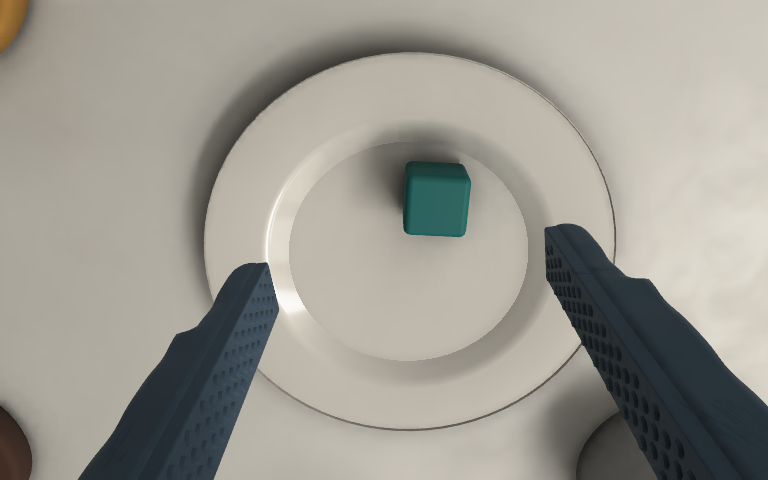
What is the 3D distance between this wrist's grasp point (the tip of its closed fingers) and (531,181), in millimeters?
117

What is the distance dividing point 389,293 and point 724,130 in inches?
6.97

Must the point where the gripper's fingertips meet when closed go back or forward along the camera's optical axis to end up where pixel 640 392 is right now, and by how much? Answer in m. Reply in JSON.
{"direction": "back", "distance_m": 0.069}

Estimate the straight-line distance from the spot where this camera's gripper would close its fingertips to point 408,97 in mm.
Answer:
106

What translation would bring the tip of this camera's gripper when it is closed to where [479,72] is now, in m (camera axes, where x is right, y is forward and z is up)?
(0.034, 0.073, 0.081)

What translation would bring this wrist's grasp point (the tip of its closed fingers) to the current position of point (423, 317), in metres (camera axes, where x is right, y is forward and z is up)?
(0.014, 0.128, -0.032)

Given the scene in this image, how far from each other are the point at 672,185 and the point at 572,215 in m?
0.054

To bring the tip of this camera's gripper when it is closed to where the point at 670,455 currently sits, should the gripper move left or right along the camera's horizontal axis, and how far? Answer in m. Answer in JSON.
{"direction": "right", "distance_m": 0.038}

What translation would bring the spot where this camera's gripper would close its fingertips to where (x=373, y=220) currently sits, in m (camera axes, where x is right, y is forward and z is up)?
(-0.012, 0.108, 0.018)

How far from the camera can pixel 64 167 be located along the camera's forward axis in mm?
274

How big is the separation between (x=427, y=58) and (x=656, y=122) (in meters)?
0.113

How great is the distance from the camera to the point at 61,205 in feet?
0.922

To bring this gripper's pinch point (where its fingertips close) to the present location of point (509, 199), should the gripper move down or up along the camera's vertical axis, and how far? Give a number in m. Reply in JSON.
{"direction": "up", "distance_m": 0.028}

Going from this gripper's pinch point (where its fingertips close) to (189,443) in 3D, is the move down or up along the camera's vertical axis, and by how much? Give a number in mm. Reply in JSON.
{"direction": "down", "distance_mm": 28}

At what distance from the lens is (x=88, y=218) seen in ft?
0.930

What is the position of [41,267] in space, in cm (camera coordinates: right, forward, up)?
(-17.9, 29.4, -1.4)

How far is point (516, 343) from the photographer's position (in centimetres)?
29.3

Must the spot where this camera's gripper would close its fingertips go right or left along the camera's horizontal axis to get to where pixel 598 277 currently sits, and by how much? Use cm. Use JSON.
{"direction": "right", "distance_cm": 4.2}

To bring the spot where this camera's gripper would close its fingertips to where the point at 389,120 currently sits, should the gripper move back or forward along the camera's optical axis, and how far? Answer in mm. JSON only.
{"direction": "forward", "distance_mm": 83}

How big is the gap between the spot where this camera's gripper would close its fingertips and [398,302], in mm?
127
